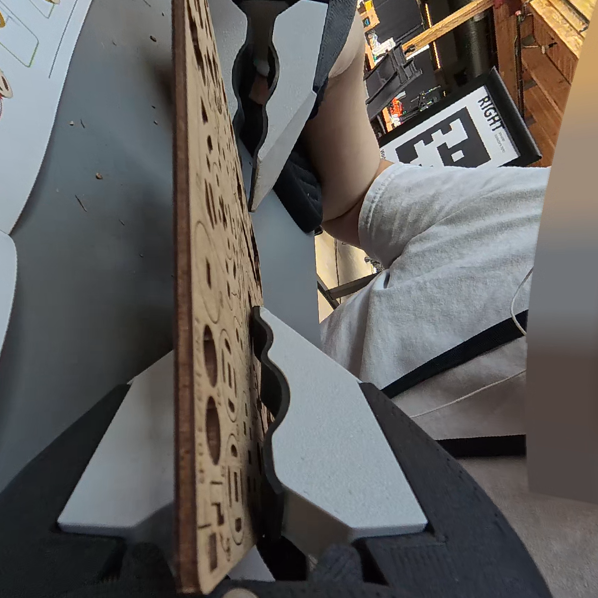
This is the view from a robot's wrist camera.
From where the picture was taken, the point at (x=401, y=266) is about 39.7 centimeters away.
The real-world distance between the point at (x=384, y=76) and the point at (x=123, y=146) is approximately 343.0 centimeters.
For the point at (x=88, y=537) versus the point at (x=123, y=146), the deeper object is the point at (x=123, y=146).
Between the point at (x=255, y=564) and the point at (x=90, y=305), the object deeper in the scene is the point at (x=255, y=564).
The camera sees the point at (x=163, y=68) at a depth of 23.7 centimeters.
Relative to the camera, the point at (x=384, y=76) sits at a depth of 317.0 centimeters.
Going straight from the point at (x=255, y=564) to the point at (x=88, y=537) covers 14.0 centimeters.
